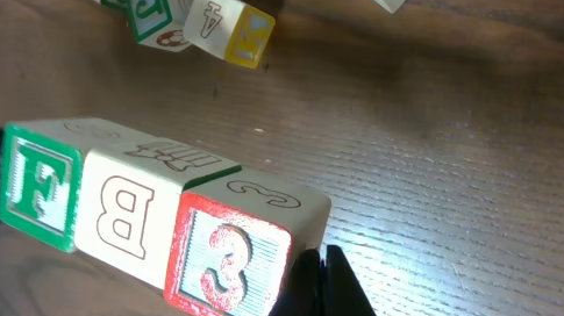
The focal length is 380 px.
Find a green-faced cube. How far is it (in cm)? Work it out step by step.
Position in the image: (48, 144)
Opposite edges: (29, 234), (86, 119)
Size in pixels = sqrt((86 - 29)**2 + (234 - 119)**2) = 128 px
Actual size ~ 4.0 cm
Depth = focal length * actual size / size in pixels = 380 * 4.0 / 128 = 11.9 cm
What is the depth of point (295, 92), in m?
0.201
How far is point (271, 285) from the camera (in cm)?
8.3
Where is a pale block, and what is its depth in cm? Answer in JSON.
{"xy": [137, 178], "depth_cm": 9.8}
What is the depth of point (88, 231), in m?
0.103
